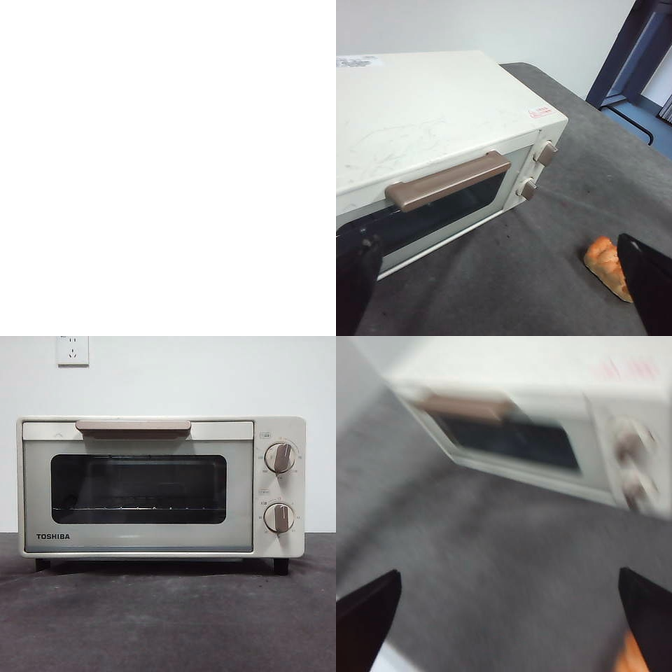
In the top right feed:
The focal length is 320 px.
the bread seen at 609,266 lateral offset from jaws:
16.5 centimeters right
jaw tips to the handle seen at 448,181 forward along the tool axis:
17.3 centimeters
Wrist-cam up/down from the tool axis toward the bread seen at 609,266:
down
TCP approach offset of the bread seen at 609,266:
30.1 centimeters
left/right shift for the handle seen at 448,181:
5.1 centimeters left
